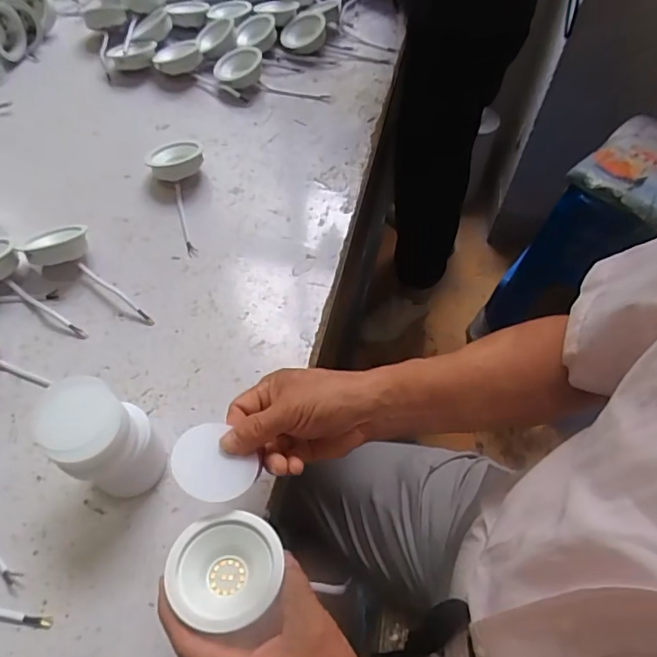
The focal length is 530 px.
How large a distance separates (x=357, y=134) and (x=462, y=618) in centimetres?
57.6

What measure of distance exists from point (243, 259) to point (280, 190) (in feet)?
0.38

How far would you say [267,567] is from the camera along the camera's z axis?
1.103ft

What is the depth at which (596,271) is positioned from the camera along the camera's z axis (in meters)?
0.44

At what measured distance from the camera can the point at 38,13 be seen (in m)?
0.81

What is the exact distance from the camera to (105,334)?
530 millimetres

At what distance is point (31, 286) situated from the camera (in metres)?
0.56

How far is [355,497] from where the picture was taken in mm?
618

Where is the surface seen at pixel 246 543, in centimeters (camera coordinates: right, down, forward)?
(-5.3, 14.1, 34.9)

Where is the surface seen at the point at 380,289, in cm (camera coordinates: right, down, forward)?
(13.2, -9.9, 135.4)

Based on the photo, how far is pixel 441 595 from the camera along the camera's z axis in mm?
509

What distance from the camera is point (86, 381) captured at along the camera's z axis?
400 mm

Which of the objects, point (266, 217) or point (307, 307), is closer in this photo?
point (307, 307)

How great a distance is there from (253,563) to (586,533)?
19.9 centimetres

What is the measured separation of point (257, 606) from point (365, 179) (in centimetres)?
49.6

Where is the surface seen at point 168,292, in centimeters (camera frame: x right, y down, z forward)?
(-16.9, -3.8, 56.2)

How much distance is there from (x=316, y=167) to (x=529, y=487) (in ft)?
1.49

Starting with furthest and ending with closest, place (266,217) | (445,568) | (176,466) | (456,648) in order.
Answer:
(266,217) → (445,568) → (456,648) → (176,466)

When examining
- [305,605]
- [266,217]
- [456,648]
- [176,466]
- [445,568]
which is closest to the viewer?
[305,605]

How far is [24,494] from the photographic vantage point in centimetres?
44.3

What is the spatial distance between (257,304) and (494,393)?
0.836ft

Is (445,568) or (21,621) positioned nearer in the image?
(21,621)

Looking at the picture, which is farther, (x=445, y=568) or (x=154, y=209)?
(x=154, y=209)
